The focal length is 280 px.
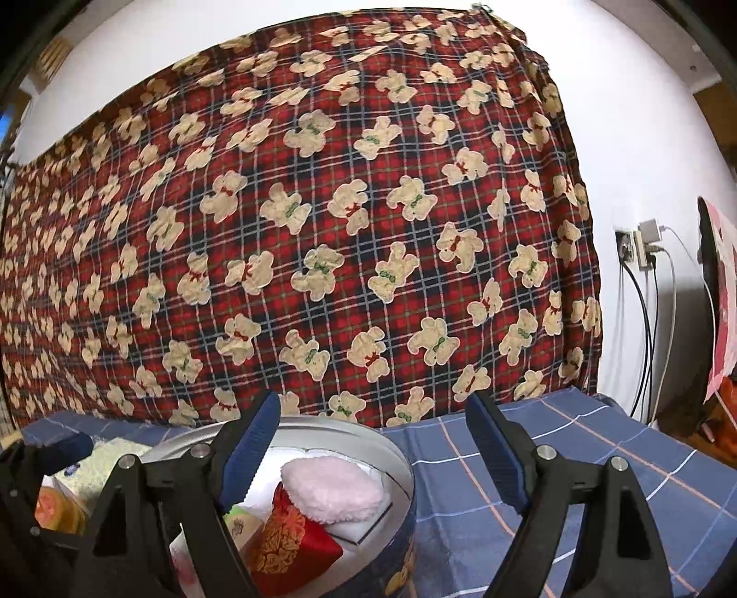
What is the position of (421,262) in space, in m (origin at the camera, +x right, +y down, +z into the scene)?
(0.072, -0.078, 0.397)

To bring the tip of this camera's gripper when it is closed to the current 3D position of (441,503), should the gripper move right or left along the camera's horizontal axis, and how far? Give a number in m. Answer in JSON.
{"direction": "right", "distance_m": 0.067}

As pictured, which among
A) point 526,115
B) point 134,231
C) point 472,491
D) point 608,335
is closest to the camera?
point 472,491

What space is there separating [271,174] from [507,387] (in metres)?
0.493

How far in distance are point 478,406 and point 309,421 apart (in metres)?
0.264

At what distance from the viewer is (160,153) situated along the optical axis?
0.343m

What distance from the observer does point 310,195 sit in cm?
36.9

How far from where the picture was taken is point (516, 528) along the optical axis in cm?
16.6

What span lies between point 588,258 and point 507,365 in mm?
242

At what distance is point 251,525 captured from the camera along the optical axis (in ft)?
0.499

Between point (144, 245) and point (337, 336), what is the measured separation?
350 mm

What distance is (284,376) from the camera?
0.398 meters

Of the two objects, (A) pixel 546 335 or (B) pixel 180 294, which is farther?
(A) pixel 546 335

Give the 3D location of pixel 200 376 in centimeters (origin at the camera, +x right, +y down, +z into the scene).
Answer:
(-26.5, 9.2, 37.5)

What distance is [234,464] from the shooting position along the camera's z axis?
68 mm

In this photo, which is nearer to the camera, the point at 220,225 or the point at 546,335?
the point at 220,225

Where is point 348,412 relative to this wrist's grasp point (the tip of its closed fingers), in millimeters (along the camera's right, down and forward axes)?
(-37, 110, 284)

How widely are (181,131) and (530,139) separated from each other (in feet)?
2.119

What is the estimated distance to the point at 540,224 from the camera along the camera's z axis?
0.402m

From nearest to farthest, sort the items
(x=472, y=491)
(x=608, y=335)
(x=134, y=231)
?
(x=472, y=491)
(x=134, y=231)
(x=608, y=335)

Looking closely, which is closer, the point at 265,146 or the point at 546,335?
the point at 265,146

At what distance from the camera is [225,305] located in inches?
14.44

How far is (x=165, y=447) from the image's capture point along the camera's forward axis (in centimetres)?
21.9

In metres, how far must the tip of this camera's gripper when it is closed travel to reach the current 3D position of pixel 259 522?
0.150

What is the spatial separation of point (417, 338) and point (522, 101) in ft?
1.695

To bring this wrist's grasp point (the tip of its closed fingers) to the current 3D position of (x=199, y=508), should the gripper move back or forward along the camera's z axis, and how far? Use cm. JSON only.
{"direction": "back", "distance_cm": 8.2}

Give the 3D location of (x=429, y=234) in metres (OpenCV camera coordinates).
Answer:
(0.084, -0.119, 0.393)
